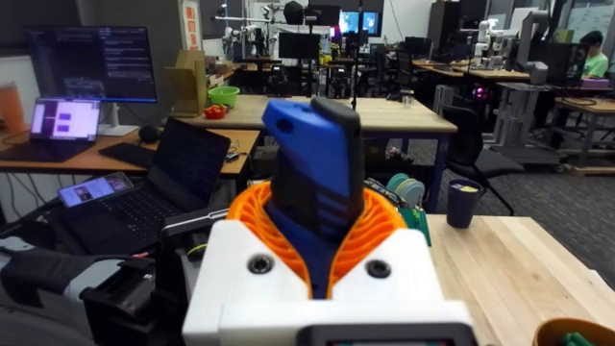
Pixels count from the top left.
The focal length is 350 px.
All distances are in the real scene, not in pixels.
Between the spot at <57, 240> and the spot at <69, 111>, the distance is 95 cm.
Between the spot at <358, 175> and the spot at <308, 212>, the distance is 2 cm.
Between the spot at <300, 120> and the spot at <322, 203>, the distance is 3 cm.
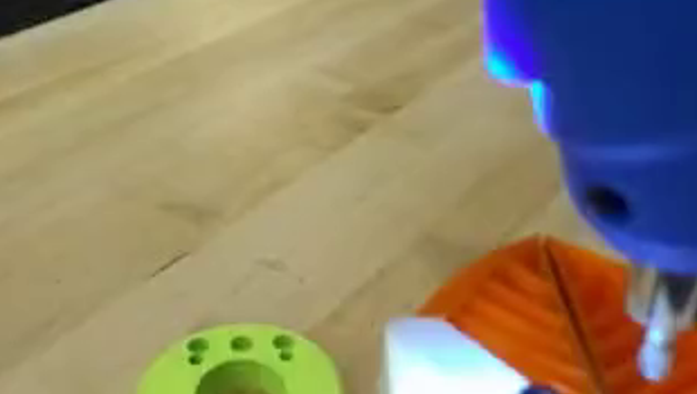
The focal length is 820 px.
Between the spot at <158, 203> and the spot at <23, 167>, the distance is 9 cm.
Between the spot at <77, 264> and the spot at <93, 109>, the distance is 16 cm.
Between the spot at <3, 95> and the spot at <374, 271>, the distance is 30 cm.
